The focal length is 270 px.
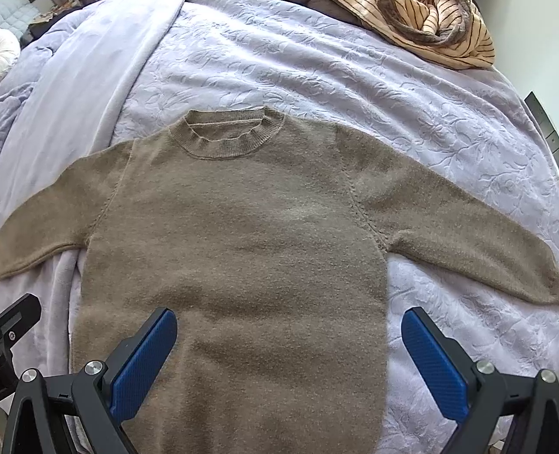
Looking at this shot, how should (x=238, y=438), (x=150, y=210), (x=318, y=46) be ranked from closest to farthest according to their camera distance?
(x=238, y=438) → (x=150, y=210) → (x=318, y=46)

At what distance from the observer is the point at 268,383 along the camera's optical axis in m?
0.243

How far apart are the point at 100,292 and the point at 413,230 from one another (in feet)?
1.337

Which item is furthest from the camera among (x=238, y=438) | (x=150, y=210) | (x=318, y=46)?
(x=318, y=46)

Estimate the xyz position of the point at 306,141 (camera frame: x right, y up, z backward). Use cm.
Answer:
(3.6, 11.5, -34.6)

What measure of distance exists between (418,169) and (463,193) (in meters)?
0.075

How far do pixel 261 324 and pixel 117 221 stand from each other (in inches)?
9.38

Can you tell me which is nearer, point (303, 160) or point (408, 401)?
point (408, 401)

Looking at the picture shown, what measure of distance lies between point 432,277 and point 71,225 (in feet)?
1.643

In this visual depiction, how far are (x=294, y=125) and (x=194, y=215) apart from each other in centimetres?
17.9

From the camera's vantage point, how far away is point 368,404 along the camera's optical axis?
8.71 inches

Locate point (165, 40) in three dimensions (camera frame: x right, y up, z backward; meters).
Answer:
(-0.271, 0.441, -0.478)

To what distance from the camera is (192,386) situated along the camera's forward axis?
23.8 cm

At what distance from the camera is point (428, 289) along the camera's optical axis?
0.271 metres

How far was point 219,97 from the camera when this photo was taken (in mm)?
387

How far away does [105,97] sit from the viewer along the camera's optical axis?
0.412 metres

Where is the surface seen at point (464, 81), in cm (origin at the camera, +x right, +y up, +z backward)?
(34.8, 27.9, -36.3)

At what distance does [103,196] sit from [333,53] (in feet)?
1.466

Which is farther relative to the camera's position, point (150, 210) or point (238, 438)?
point (150, 210)

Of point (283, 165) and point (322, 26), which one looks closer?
point (283, 165)

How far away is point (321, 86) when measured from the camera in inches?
14.73

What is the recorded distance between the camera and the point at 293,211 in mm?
318

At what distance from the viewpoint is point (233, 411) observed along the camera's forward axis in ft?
0.749
